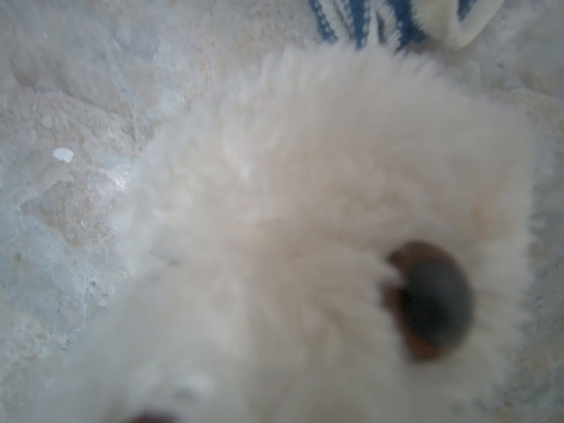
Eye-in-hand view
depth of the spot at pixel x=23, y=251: 125 mm or so.
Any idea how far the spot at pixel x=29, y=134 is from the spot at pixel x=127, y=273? I'd say 79 mm.
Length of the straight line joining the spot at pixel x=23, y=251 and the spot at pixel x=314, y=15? ~186 mm
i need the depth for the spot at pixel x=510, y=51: About 126 mm from the camera.
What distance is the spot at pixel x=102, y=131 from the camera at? 123 mm or so.
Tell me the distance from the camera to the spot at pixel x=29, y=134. About 122 mm from the camera.
